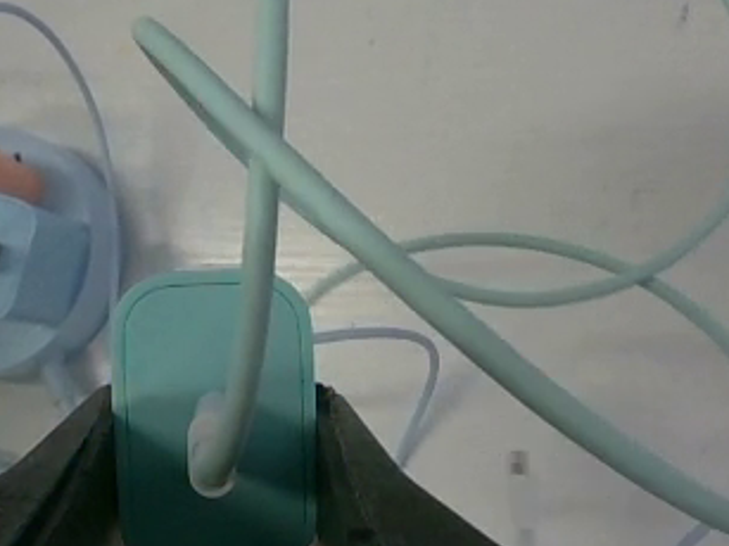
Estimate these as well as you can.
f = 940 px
Tell me the distance from the viewpoint to the surface at <642, 214>.
(a) 34.1 cm
(b) 70.4 cm
(c) 145.3 cm
(d) 299.9 cm
a
Do you think the surface at <497, 84> or the surface at <267, 532> is closer to the camera?
(a) the surface at <267, 532>
(b) the surface at <497, 84>
a
What is the depth value of the surface at <138, 324>?
(a) 5.6 cm
(b) 12.5 cm
(c) 8.4 cm
b
Estimate how far the surface at <267, 532> lies from the surface at <642, 214> in the physical scene.
(a) 18.5 cm
(b) 27.9 cm
b
Based on this photo, what's the distance between the surface at <689, 205> and the surface at <604, 20>?
(a) 1.8 cm
(b) 3.6 cm
(c) 7.4 cm
c
please estimate depth for the surface at <604, 20>
(a) 62.3 cm
(b) 19.8 cm
(c) 35.1 cm
(d) 11.2 cm
c
